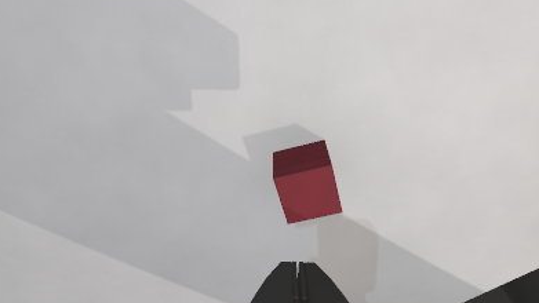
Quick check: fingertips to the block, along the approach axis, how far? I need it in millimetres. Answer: 63 millimetres
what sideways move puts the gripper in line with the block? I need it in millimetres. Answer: Right: 8 millimetres
